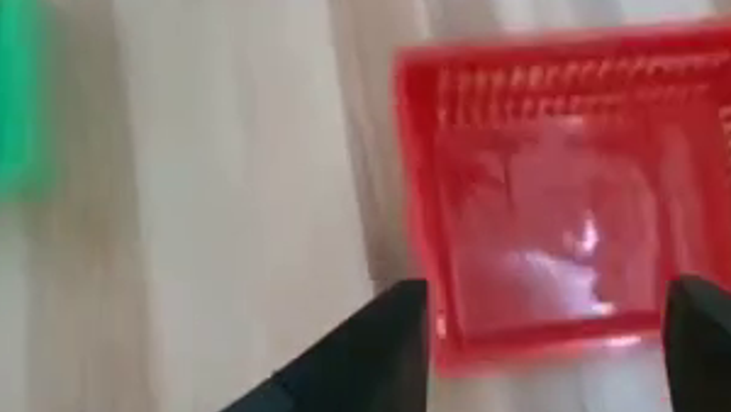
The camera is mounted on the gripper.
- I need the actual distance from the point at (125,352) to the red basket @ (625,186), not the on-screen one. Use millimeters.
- approximately 220 millimeters
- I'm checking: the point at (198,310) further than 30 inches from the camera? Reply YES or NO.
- NO
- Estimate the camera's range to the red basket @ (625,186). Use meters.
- approximately 0.34 meters
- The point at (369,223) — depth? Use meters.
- approximately 0.34 meters
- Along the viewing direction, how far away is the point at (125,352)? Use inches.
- approximately 13 inches
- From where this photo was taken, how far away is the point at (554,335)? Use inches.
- approximately 12 inches
